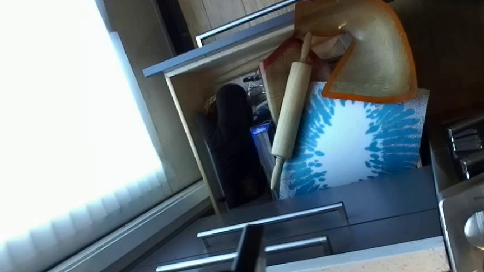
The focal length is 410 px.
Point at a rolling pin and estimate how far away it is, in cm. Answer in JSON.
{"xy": [292, 107], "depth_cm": 114.6}
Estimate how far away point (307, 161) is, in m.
1.15
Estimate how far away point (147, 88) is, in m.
1.28
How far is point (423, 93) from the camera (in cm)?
101.3
